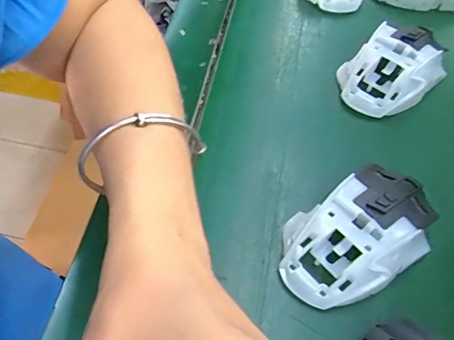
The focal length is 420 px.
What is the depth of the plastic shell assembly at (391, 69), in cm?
34.2
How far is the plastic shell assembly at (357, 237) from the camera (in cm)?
26.8
